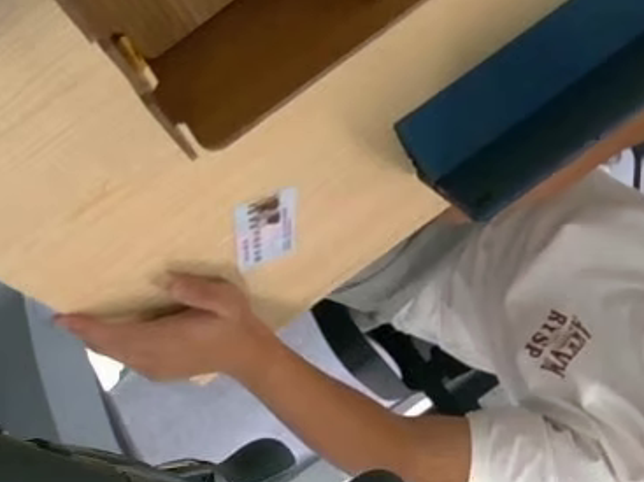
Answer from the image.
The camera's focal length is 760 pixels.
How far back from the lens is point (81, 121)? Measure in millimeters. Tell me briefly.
455 mm from the camera.
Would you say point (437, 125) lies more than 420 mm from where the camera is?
yes
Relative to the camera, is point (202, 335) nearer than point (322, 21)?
no
